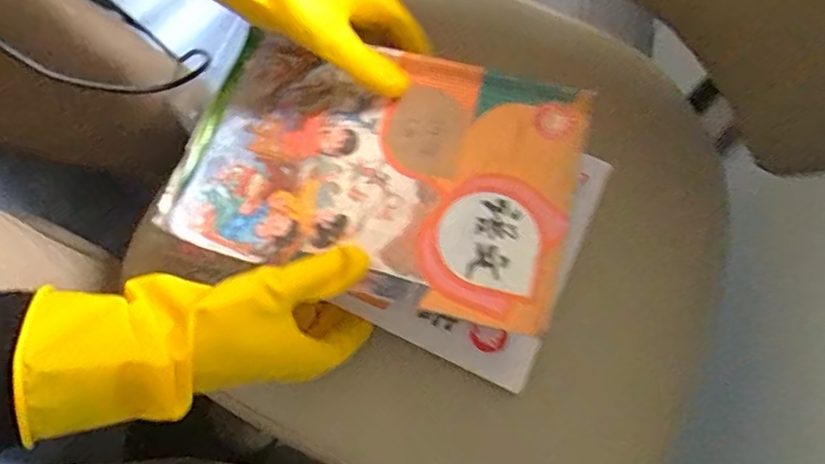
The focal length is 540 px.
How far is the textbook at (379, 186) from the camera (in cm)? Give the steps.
Edges: (190, 136), (568, 222)
True size ≈ 27.8 cm
Apparent size = √((568 − 190)² + (222 − 136)²) = 388 px
Distance from the camera = focal length × true size ÷ apparent size = 540 × 27.8 ÷ 388 = 38.7 cm
